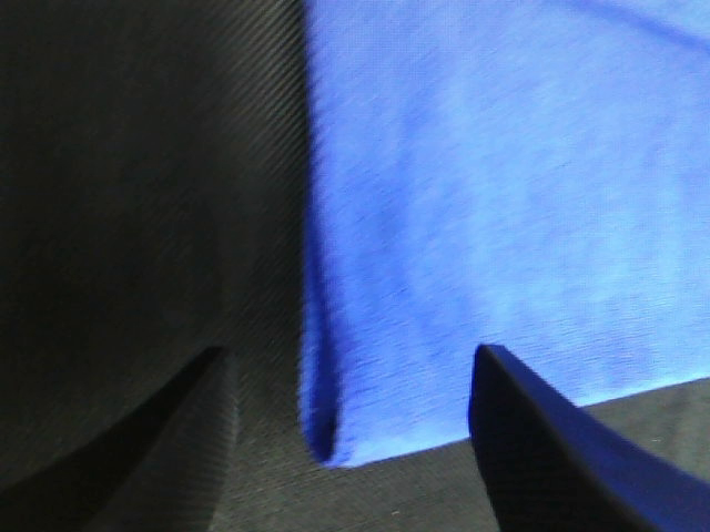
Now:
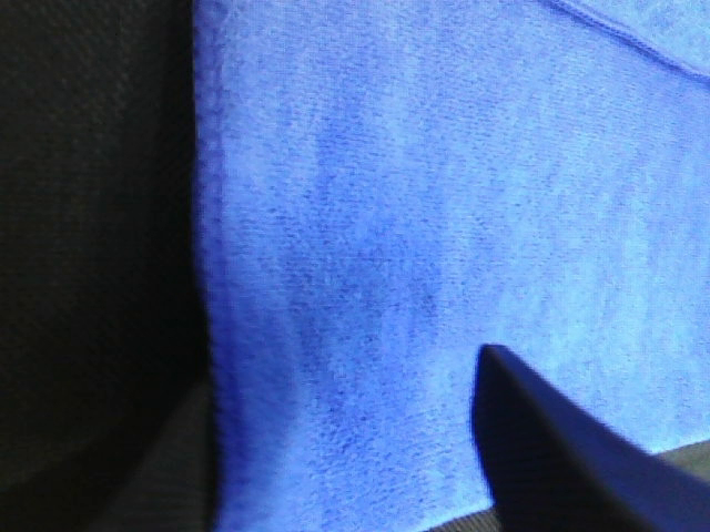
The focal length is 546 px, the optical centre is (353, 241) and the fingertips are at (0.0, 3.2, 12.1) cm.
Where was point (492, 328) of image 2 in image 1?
[545, 268]
